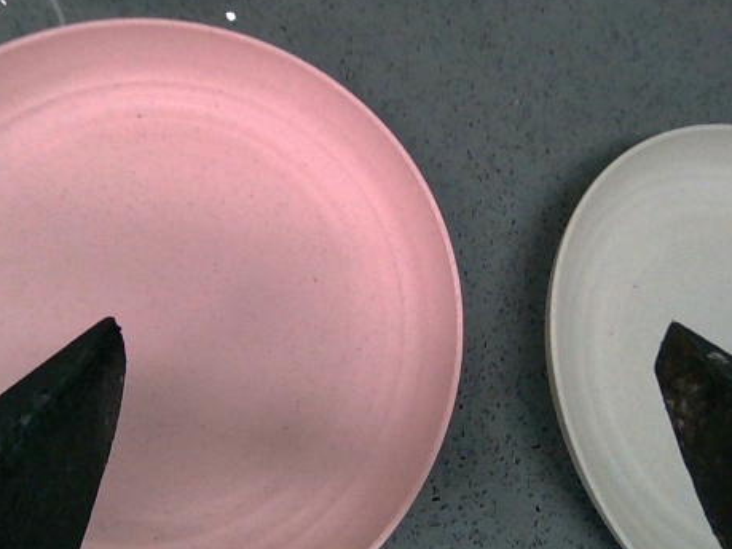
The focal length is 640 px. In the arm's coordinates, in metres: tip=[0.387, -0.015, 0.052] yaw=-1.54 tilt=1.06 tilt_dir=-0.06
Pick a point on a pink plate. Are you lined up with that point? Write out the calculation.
Pink plate: at (137, 299)
Spot straight below the gripper: (281, 483)
Error right in the picture: about -0.058 m
Error up in the picture: about 0.061 m
Picture right, in the arm's axes = (cos(yaw), sin(yaw)) = (cos(-1.54), sin(-1.54)) = (0.031, -1.000)
Picture up, in the arm's axes = (-sin(yaw), cos(yaw)) = (1.000, 0.031)
Move = error right * picture right + error up * picture up = -0.058 * (0.031, -1.000) + 0.061 * (1.000, 0.031) = (0.059, 0.060) m
Goal = tip + move = (0.387, -0.015) + (0.059, 0.060) = (0.446, 0.045) m
Distance to move = sqrt(0.059^2 + 0.060^2) = 0.084 m
Lined up (within 0.02 m)? 0.084 >= 0.02, so no
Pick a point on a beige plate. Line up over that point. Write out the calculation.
Beige plate: at (712, 316)
Spot straight below the gripper: (281, 483)
Error right in the picture: about 0.188 m
Error up in the picture: about 0.074 m
Picture right, in the arm's axes = (cos(yaw), sin(yaw)) = (cos(-1.54), sin(-1.54)) = (0.031, -1.000)
Picture up, in the arm's axes = (-sin(yaw), cos(yaw)) = (1.000, 0.031)
Move = error right * picture right + error up * picture up = 0.188 * (0.031, -1.000) + 0.074 * (1.000, 0.031) = (0.080, -0.186) m
Goal = tip + move = (0.387, -0.015) + (0.080, -0.186) = (0.467, -0.201) m
Distance to move = sqrt(0.080^2 + (-0.186)^2) = 0.202 m
Lined up before moving (within 0.02 m)? 0.202 >= 0.02, so no
